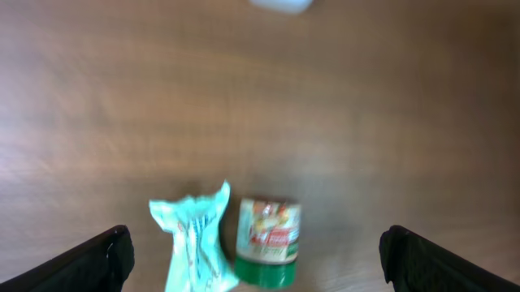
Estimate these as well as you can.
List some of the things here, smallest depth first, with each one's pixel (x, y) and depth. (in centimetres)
- teal plastic packet: [198, 262], 26.6 cm
- jar with green lid: [268, 231], 27.2 cm

